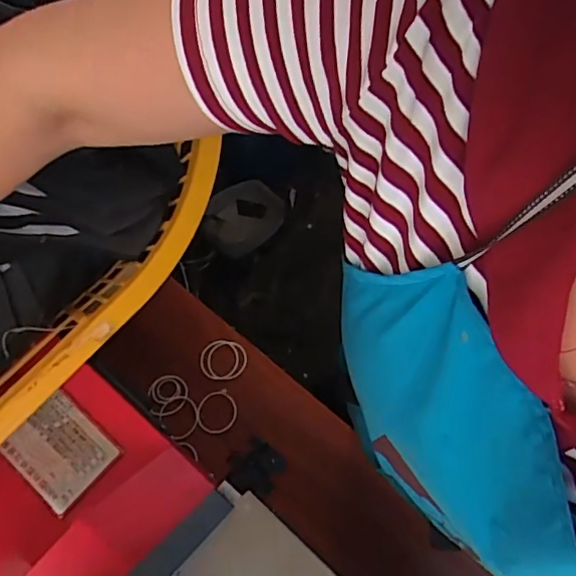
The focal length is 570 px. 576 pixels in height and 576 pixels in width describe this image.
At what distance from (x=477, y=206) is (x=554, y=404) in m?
0.085

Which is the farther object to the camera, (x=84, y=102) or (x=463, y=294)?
(x=84, y=102)

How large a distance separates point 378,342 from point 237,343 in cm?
39.2

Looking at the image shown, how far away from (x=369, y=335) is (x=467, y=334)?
0.073 metres

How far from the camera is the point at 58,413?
18.64 inches

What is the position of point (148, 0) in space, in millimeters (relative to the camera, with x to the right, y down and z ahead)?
(-72, -148, 295)

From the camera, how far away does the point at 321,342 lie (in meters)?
1.423

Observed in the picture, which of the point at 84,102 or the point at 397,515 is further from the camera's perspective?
the point at 397,515

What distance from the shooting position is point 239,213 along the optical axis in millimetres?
1406

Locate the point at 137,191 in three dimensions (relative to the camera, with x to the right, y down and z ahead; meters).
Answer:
(-0.128, -0.082, 0.487)

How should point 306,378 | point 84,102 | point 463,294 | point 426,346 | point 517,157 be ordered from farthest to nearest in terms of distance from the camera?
point 306,378 → point 84,102 → point 426,346 → point 463,294 → point 517,157

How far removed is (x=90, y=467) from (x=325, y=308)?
3.449 ft

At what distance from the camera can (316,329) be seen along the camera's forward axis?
144.2 cm

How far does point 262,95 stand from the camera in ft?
0.940

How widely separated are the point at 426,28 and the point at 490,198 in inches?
2.73

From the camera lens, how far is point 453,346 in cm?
27.0

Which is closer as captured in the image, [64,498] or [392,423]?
[392,423]

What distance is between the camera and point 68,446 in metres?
0.465

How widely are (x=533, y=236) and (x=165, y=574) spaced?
0.317 meters

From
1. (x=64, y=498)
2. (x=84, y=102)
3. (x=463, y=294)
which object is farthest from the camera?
(x=64, y=498)

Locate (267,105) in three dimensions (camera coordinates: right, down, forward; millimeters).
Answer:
(-10, -92, 291)

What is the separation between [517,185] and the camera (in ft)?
0.724

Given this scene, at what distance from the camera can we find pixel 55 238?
0.494m
